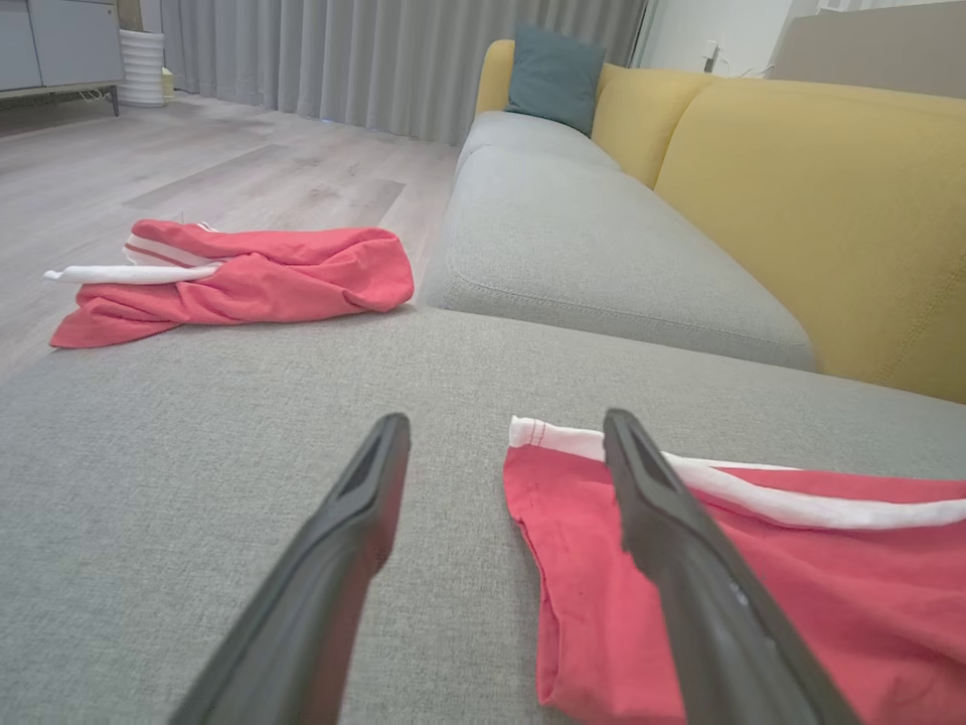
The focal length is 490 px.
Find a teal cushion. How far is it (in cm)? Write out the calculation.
Position in the image: (555, 61)
Edges: (512, 72), (596, 87)
Apparent size = sqrt((596 - 512)^2 + (87 - 72)^2) = 85 px
True size: about 43.2 cm
Depth = focal length * true size / apparent size = 490 * 43.2 / 85 = 249.0 cm
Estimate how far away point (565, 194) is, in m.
0.963
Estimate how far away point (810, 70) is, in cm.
136.0
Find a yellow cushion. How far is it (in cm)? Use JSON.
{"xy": [931, 218], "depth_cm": 59.0}
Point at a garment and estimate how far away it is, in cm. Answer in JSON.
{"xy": [251, 275], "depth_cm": 36.4}
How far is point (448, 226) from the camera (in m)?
0.817
